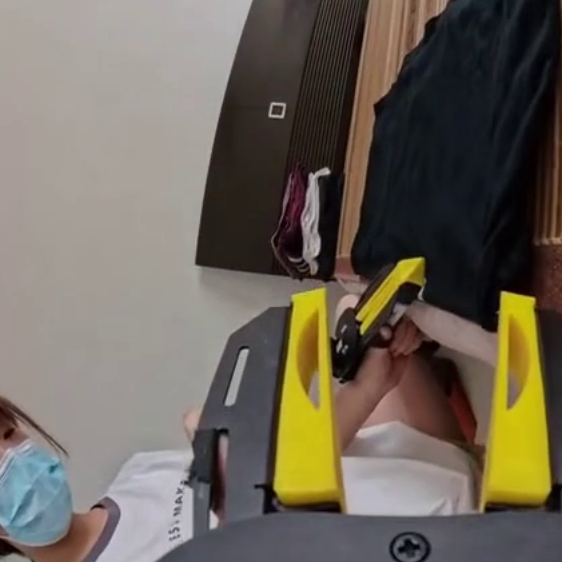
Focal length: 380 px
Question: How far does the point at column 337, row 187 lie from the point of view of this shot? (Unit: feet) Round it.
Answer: approximately 7 ft

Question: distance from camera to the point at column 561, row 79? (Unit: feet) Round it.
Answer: approximately 1 ft

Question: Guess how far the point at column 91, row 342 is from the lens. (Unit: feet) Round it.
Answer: approximately 10 ft

